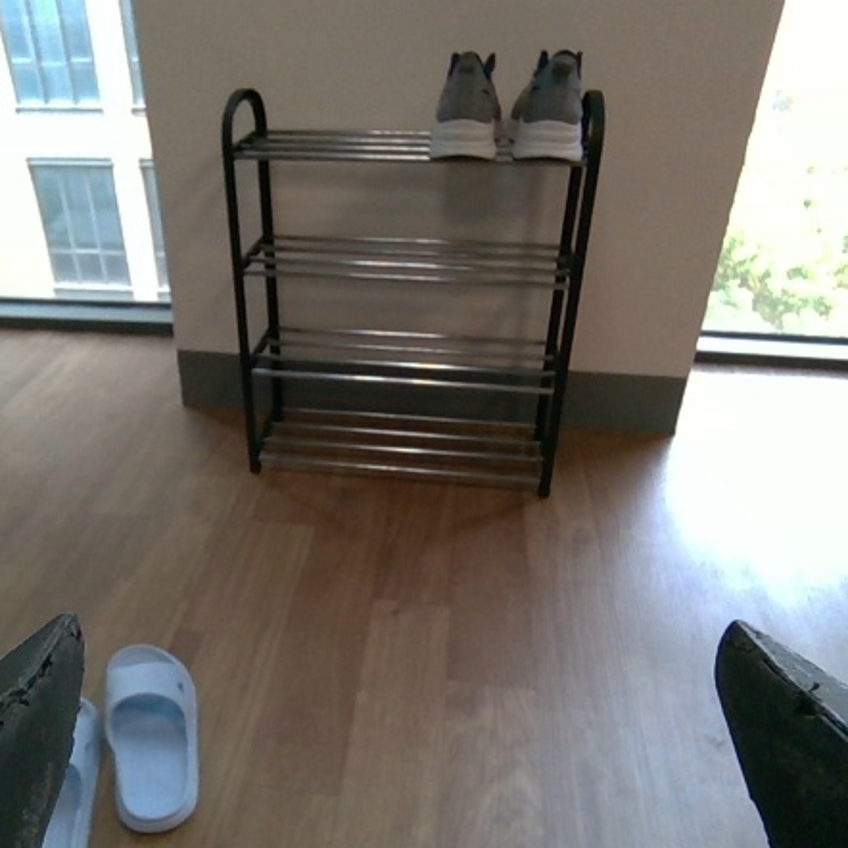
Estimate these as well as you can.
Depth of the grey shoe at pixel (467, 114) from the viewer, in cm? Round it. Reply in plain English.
The grey shoe at pixel (467, 114) is at a depth of 92 centimeters.
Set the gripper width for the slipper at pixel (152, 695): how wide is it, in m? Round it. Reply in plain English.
To grasp the slipper at pixel (152, 695), the gripper must open about 0.08 meters.
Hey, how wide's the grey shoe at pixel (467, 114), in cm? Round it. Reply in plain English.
The width across the grey shoe at pixel (467, 114) works out to 7 centimeters.
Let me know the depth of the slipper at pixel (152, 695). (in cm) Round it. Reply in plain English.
The slipper at pixel (152, 695) lies at roughly 74 centimeters from the camera.
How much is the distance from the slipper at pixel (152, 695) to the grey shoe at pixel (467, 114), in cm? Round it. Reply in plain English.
The straight-line distance between the slipper at pixel (152, 695) and the grey shoe at pixel (467, 114) is 75 centimeters.
